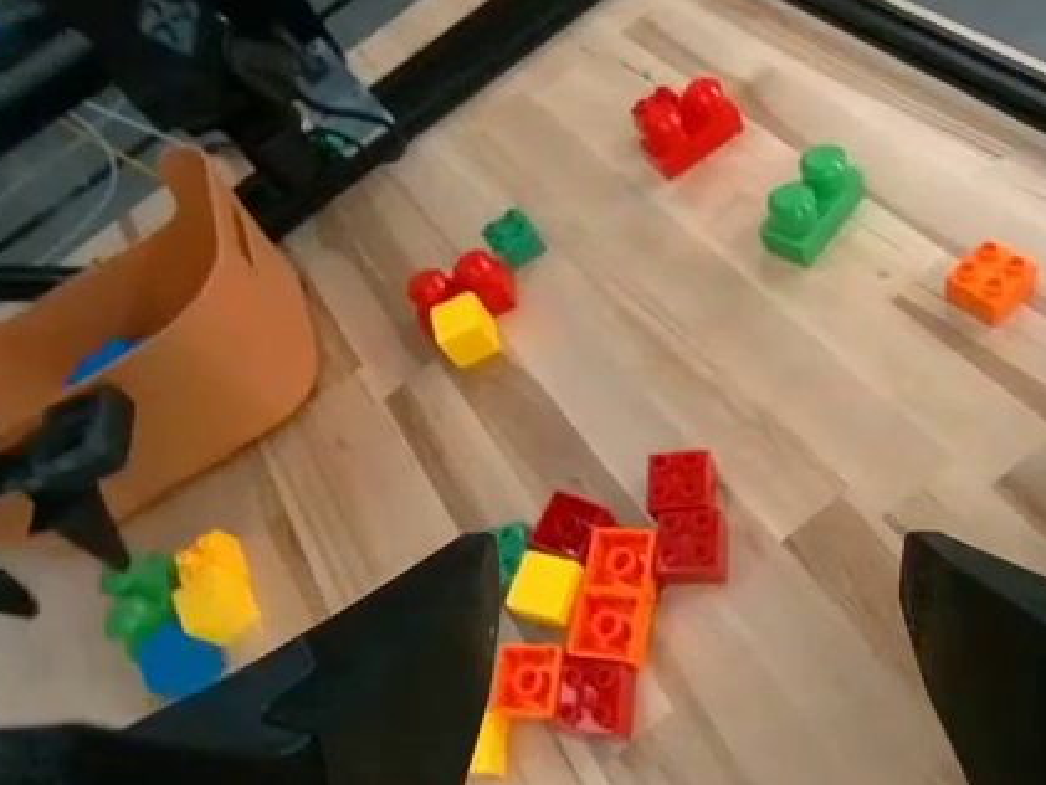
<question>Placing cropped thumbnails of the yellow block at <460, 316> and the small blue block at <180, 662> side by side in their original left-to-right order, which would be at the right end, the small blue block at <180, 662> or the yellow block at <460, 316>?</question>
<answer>The yellow block.</answer>
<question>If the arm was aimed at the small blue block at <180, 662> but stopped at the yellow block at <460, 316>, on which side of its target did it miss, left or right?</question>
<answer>Right.</answer>
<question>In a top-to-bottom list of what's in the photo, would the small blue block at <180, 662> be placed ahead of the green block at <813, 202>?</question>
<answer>No.</answer>
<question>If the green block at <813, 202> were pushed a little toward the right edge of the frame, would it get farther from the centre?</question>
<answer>Yes.</answer>
